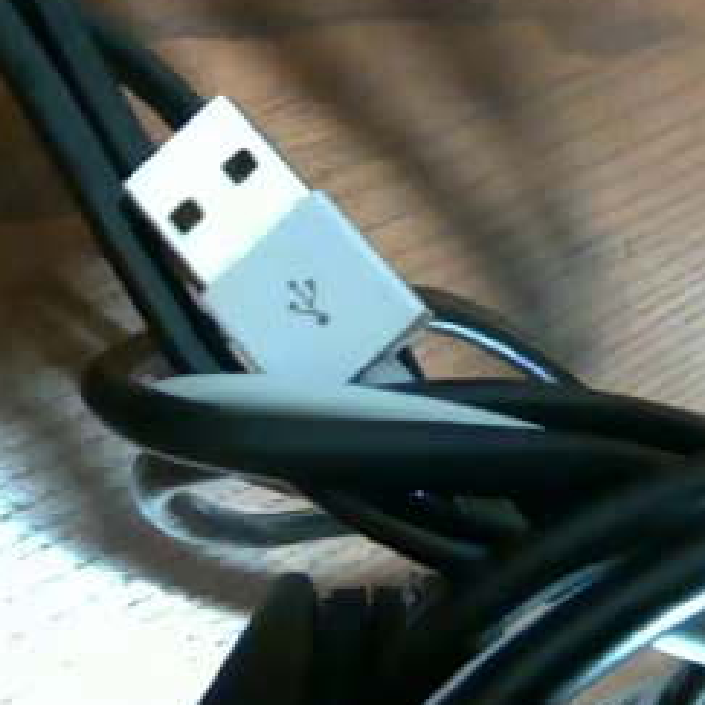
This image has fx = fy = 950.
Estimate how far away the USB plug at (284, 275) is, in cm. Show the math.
Real span ≈ 3.1 cm
Opposite edges: (167, 145), (367, 367)
Apparent span = √((367 - 167)² + (367 - 145)²) = 299 px
Depth = focal length · real span / apparent span = 950 · 3.1 / 299 = 9.8 cm
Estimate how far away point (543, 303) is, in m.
0.17
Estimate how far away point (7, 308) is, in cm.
11.3
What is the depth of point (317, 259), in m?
0.10
